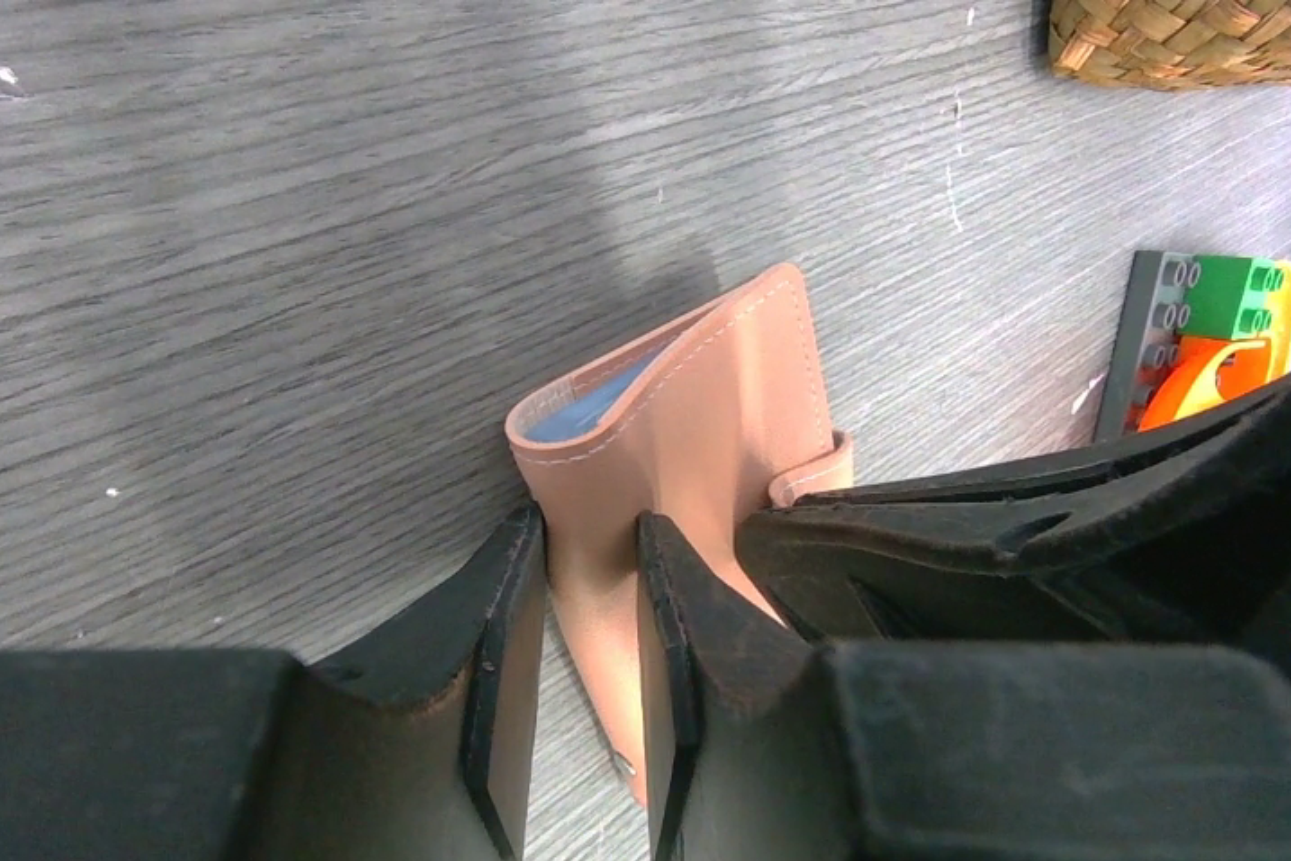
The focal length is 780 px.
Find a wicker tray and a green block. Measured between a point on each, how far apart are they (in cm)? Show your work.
Wicker tray: pixel (1124, 44), depth ≈ 20.4 cm
Green block: pixel (1225, 296), depth ≈ 30.0 cm
Gap across the image ≈ 11.6 cm
Depth gap = 30.0 - 20.4 = 9.6 cm
Straight-line distance = sqrt(gap across the image^2 + depth gap^2) = sqrt(11.6^2 + 9.6^2) = 15.1 cm
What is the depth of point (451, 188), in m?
0.13
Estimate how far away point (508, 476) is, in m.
0.15
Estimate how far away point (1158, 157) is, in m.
0.29
